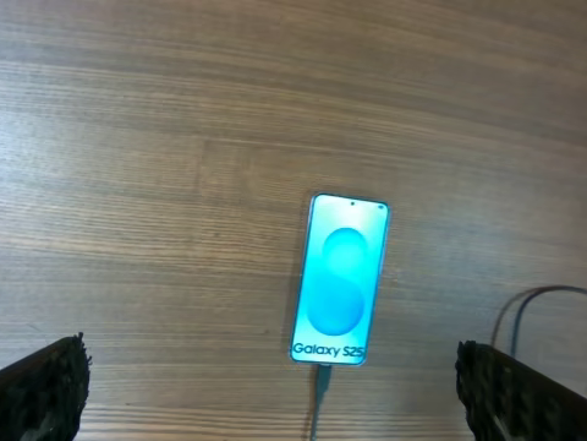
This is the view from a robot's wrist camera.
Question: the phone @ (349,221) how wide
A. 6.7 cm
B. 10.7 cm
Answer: A. 6.7 cm

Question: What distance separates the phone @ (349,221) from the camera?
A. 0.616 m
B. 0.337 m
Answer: B. 0.337 m

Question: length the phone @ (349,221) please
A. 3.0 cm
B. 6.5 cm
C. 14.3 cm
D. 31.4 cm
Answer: C. 14.3 cm

